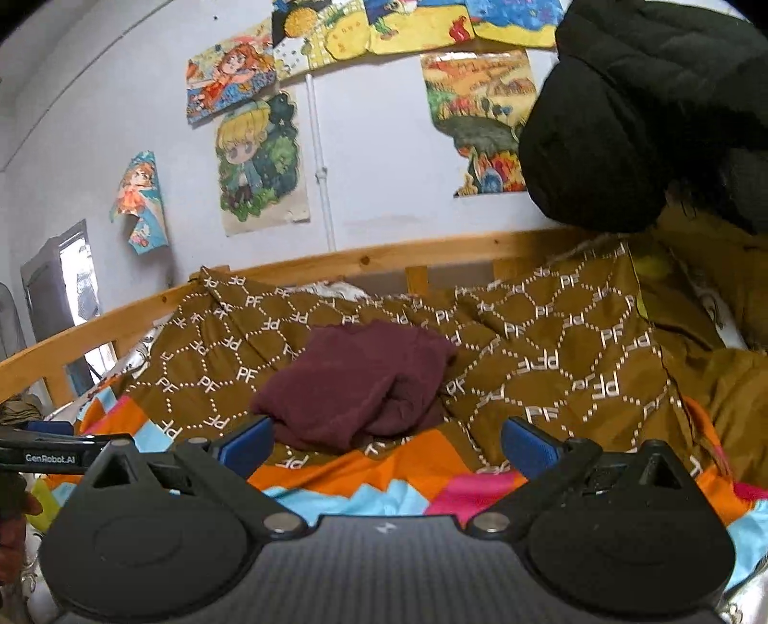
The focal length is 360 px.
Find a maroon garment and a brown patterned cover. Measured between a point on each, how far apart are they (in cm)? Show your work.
Maroon garment: at (358, 384), depth ≈ 41.8 cm
Brown patterned cover: at (556, 345), depth ≈ 46.2 cm
Difference across the image ≈ 27.3 cm
Depth difference = 46.2 − 41.8 = 4.4 cm
Distance = √(difference across the image² + depth difference²) = √(27.3² + 4.4²) = 27.7 cm
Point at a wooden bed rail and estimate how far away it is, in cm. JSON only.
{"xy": [513, 252], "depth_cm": 70.5}
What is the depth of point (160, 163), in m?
0.84
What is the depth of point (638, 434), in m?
0.27
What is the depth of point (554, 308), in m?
0.51
